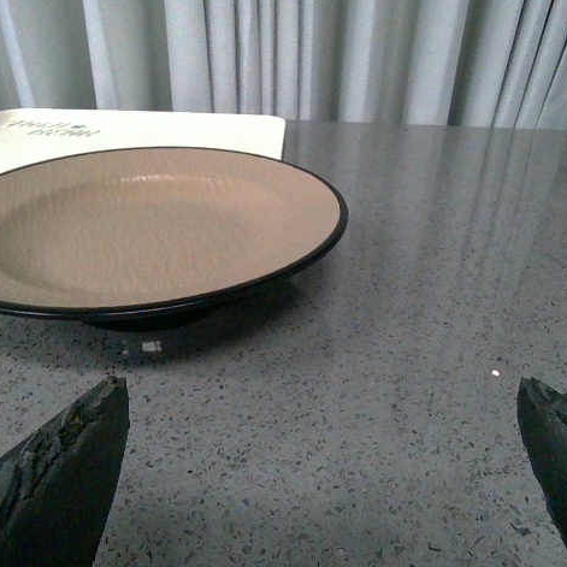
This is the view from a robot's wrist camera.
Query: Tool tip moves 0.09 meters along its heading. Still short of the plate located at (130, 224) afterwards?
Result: Yes.
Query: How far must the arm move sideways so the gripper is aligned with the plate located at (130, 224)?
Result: Left by 101 millimeters.
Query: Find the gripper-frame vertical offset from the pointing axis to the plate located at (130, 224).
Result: Down by 51 millimeters.
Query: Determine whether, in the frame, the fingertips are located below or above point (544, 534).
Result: Above.
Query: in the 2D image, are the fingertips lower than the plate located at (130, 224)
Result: Yes.
